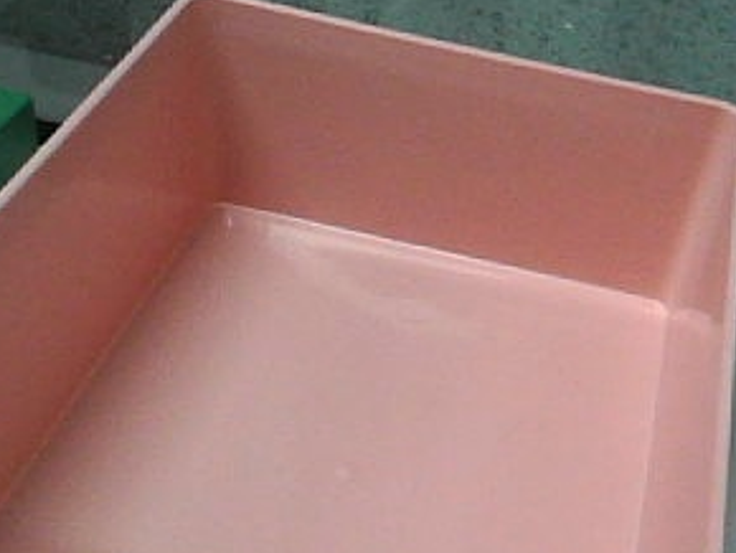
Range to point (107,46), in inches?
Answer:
The camera is 22.6 in from point (107,46).
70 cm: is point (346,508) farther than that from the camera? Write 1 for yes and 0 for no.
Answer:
0
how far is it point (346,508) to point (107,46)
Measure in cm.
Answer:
Close to 24.6 cm.
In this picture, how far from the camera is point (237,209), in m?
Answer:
The camera is 0.586 m from point (237,209).
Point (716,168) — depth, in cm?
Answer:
51.1 cm.
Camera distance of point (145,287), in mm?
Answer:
Approximately 529 mm.
